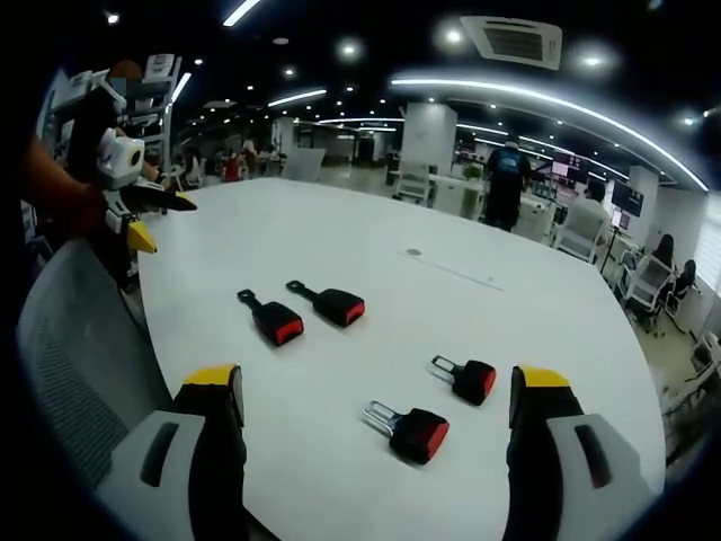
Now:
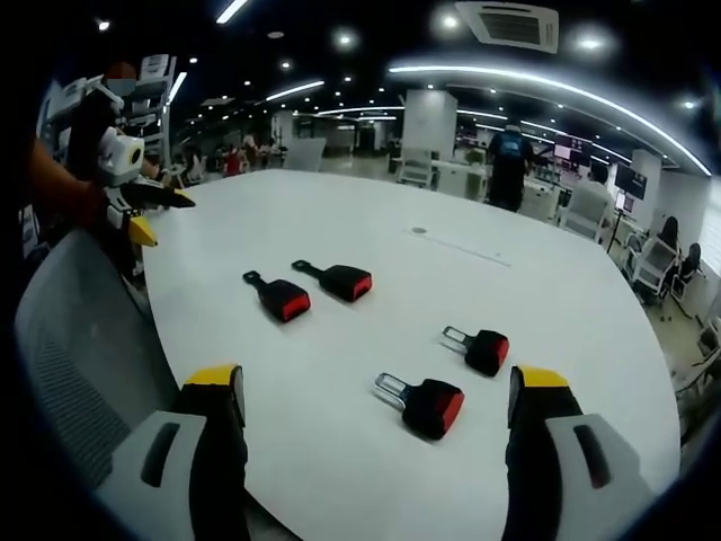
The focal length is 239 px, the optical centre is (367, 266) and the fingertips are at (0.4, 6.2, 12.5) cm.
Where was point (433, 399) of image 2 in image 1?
[419, 428]
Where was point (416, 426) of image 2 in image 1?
[402, 452]
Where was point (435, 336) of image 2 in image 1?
[424, 365]
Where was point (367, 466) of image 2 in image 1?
[356, 487]
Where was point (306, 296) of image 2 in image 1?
[300, 321]
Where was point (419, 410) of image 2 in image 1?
[406, 438]
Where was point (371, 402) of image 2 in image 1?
[360, 428]
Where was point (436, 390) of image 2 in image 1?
[422, 419]
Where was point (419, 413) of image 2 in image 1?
[406, 440]
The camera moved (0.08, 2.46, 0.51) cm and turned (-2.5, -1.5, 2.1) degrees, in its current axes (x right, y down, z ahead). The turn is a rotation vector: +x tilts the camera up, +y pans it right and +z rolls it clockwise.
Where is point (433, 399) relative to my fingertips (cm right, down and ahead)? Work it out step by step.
Match in image 1: (419, 428)
Lens distortion: too large to triangulate
Estimated depth ≈ 18.4 cm
Right of the camera ≈ 5.9 cm
Down from the camera ≈ 11.9 cm
Offset = (right, down, depth) - fingertips = (5.9, 11.9, 18.4) - (0.4, 6.2, 12.5) = (5.5, 5.7, 5.9) cm
Between the fingers? no
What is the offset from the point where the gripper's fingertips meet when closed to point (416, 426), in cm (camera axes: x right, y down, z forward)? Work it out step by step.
Match in image 1: (402, 452)
Lens distortion: too large to triangulate
Estimated depth ≈ 17.9 cm
Right of the camera ≈ 4.5 cm
Down from the camera ≈ 14.7 cm
Offset = (right, down, depth) - fingertips = (4.5, 14.7, 17.9) - (0.4, 6.2, 12.5) = (4.1, 8.5, 5.4) cm
Between the fingers? no
